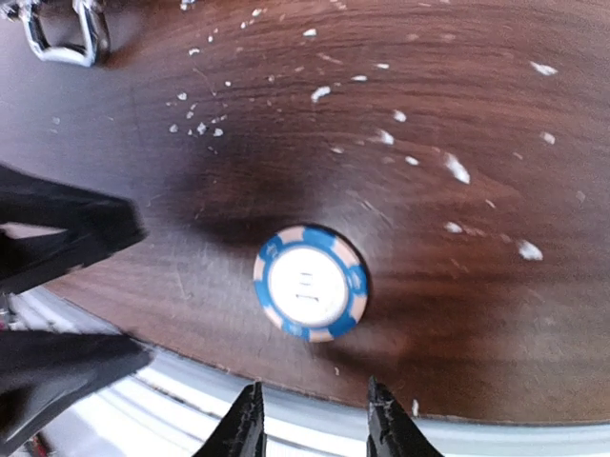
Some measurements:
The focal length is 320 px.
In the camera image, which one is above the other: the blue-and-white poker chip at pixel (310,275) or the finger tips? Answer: the blue-and-white poker chip at pixel (310,275)
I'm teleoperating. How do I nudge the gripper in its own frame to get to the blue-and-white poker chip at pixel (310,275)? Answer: left by 0.2 centimeters, up by 3.0 centimeters and forward by 2.8 centimeters
